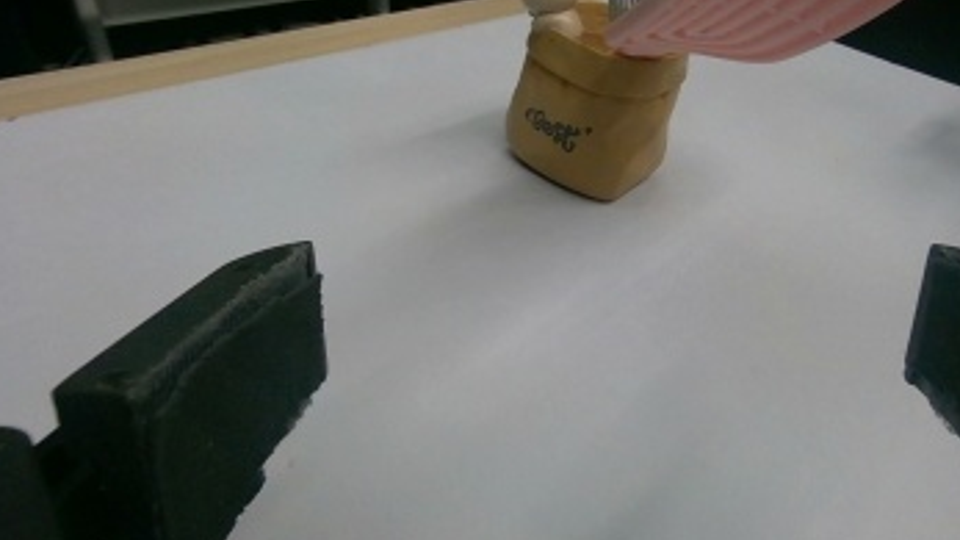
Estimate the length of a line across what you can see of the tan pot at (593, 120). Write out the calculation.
Physical span ≈ 7.7 cm
Edges: (521, 72), (681, 81)
Span in the image = sqrt((681 - 521)^2 + (81 - 72)^2) = 160 px
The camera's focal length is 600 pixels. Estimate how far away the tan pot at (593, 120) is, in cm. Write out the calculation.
Distance = focal length * physical span / span in the image = 600 * 7.7 / 160 = 28.9 cm
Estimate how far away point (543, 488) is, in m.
0.181
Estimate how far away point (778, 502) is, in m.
0.188
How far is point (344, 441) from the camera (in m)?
0.183
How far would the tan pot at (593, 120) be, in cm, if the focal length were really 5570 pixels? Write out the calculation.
Distance = focal length * physical span / span in the image = 5570 * 7.7 / 160 = 268.1 cm
